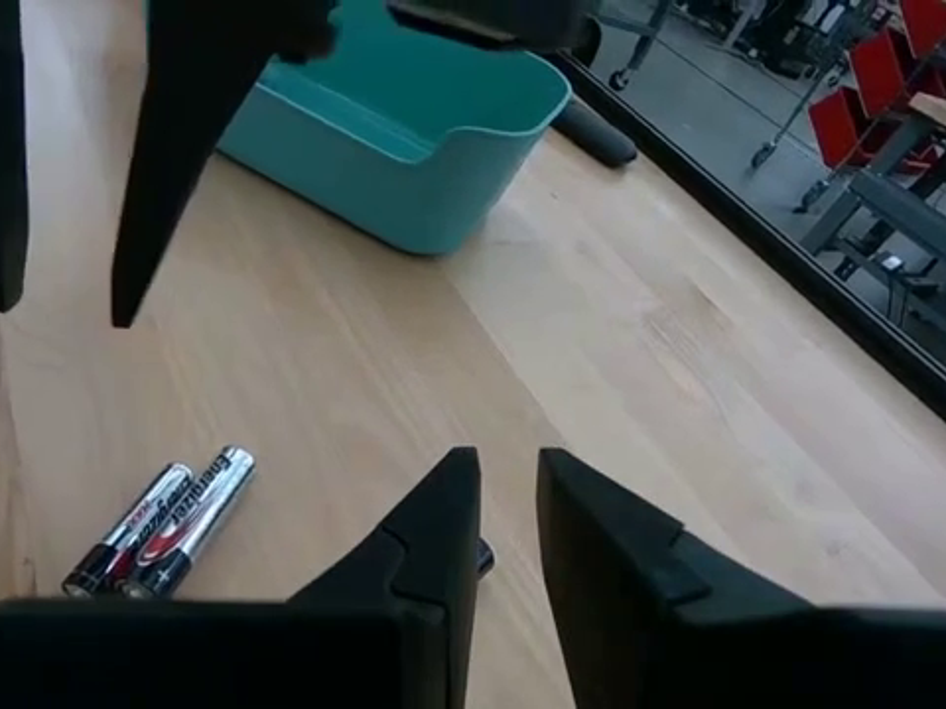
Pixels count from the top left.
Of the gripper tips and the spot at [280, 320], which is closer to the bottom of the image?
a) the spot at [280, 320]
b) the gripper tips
b
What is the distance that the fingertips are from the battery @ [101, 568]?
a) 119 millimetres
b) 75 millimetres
a
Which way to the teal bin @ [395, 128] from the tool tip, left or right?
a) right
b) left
b
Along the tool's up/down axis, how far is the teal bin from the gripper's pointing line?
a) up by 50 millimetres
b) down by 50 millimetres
a
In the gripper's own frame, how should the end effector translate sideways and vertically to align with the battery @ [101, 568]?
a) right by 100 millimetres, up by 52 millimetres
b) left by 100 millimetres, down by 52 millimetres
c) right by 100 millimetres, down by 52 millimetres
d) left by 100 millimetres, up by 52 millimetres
b
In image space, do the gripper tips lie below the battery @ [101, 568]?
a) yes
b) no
b
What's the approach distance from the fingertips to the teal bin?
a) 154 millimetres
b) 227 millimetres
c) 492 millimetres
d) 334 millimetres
d
